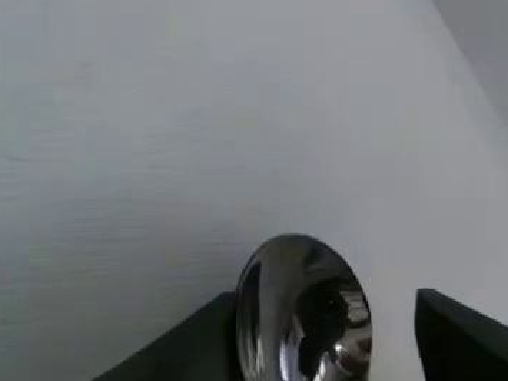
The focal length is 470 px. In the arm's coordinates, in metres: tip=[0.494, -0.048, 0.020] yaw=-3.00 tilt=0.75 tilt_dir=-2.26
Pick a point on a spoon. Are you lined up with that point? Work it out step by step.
Spoon: pixel (304, 327)
Going straight down, the gripper lands at: (321, 311)
Error right in the picture ≈ -0.005 m
Error up in the picture ≈ -0.003 m
Picture right, in the arm's axes = (cos(yaw), sin(yaw)) = (cos(-3.00), sin(-3.00)) = (-0.990, -0.141)
Picture up, in the arm's axes = (-sin(yaw), cos(yaw)) = (0.141, -0.990)
Move = error right × picture right + error up × picture up = -0.005 × (-0.990, -0.141) + (-0.003) × (0.141, -0.990) = (0.005, 0.004) m
Goal = tip + move = (0.494, -0.048) + (0.005, 0.004) = (0.499, -0.044) m
Length of the move = √(0.005² + 0.004²) = 0.006 m
Lined up (within 0.02 m)? 0.006 < 0.02, so yes
